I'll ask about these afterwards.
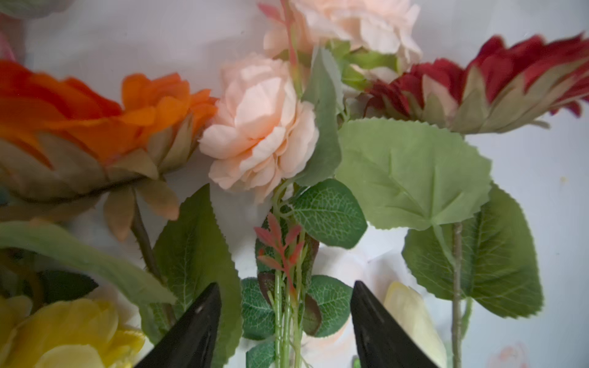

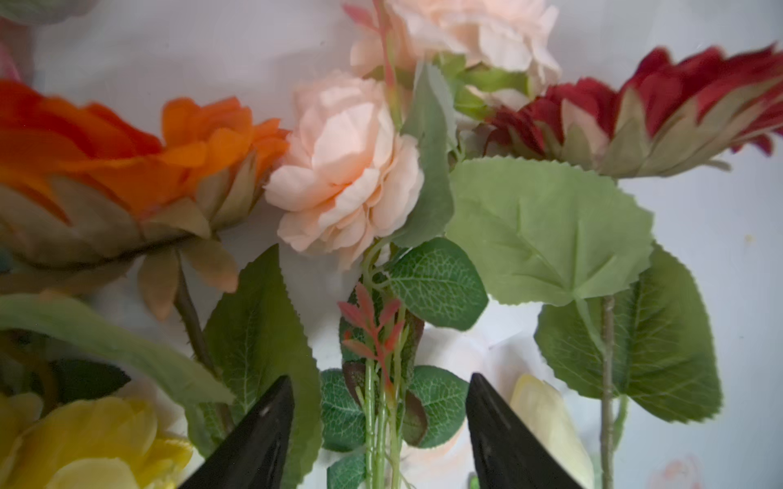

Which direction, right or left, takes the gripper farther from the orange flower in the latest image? Right.
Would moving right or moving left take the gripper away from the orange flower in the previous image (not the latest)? Right.
